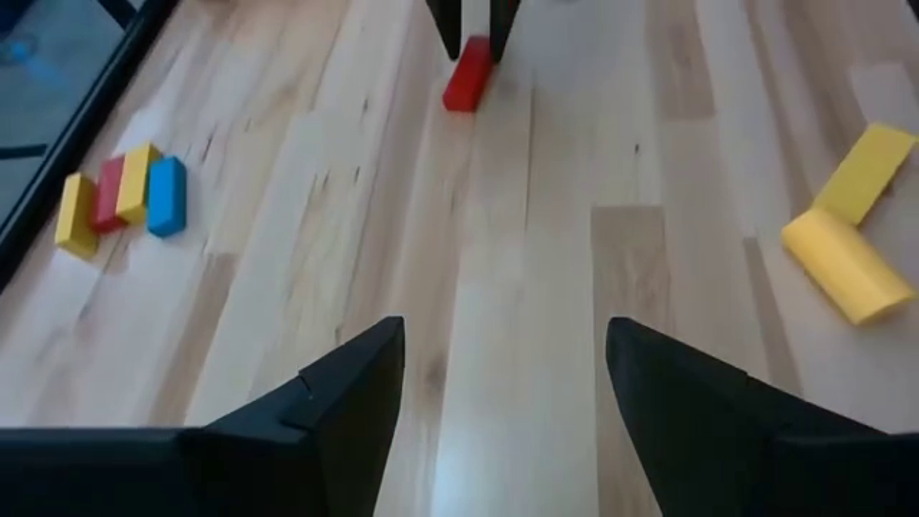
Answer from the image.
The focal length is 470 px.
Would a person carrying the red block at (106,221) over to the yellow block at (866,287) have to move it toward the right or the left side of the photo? right
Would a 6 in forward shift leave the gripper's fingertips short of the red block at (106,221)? yes
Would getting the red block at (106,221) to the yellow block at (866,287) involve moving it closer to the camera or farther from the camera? closer
